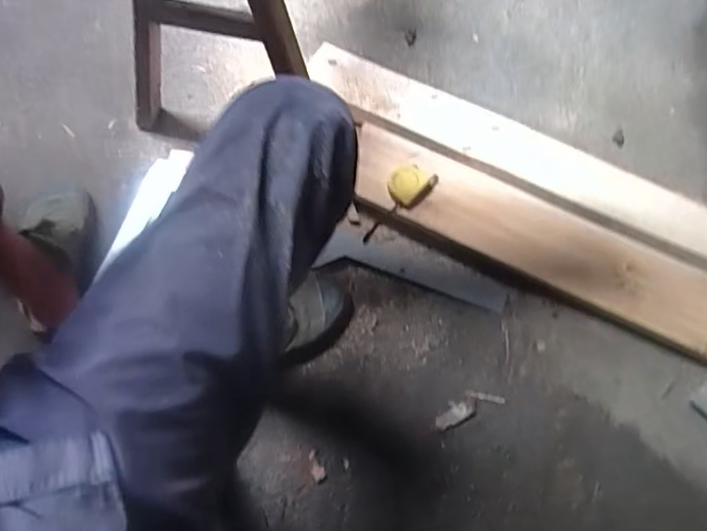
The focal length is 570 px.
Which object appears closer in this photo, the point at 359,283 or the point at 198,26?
the point at 198,26

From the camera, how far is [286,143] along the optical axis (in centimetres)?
40.3

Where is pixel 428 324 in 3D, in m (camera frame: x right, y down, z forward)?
(0.116, 0.091, 0.872)

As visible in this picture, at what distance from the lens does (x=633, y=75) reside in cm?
104.0

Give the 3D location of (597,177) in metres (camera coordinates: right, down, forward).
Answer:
(0.398, -0.143, 0.924)

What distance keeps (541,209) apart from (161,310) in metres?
0.693

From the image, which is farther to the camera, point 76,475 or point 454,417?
point 454,417

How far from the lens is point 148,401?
345 mm

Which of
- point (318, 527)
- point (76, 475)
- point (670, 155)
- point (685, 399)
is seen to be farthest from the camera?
point (670, 155)

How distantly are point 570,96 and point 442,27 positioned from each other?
273 mm

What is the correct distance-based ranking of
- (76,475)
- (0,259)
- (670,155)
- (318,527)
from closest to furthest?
(76,475) < (0,259) < (318,527) < (670,155)

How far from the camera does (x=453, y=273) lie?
0.898 m

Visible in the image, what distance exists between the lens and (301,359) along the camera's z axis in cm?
82.0

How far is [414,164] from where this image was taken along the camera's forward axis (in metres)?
0.912

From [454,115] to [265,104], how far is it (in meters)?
0.623

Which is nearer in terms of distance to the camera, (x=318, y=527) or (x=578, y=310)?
(x=318, y=527)

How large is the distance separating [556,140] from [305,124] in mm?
674

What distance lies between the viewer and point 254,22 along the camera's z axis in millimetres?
756

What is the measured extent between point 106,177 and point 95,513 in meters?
0.718

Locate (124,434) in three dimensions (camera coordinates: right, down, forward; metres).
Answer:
(-0.136, 0.100, 0.337)

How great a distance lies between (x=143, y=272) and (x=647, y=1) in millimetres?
1126

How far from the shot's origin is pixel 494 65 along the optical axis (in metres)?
1.037

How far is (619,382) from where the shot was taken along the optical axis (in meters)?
0.843
